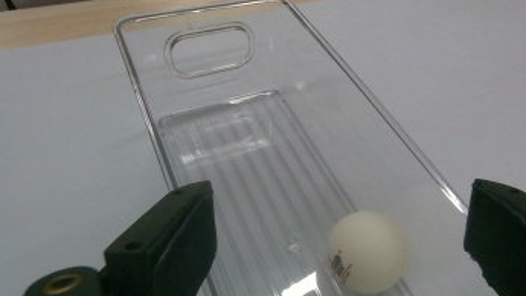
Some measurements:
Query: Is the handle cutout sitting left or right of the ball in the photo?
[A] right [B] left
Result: B
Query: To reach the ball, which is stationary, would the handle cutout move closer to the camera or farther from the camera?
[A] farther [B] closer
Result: B
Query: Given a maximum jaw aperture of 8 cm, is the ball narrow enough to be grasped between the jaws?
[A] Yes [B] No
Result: A
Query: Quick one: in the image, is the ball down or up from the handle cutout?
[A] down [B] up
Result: A
